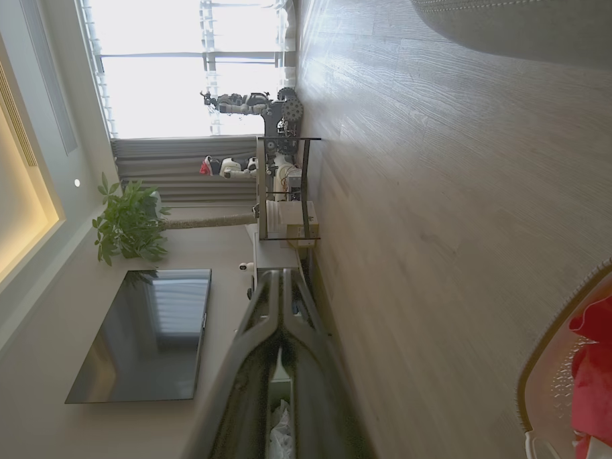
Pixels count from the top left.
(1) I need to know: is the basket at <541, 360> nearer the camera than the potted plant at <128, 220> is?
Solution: yes
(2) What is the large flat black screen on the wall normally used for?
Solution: Watching television or videos.
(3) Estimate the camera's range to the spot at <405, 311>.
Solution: 1.10 m
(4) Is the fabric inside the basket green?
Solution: No, it is red.
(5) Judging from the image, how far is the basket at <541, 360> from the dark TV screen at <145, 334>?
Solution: 2.38 m
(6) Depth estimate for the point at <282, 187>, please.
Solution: 2.94 m
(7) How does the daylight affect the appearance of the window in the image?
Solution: The window is overexposed and appears almost entirely white.
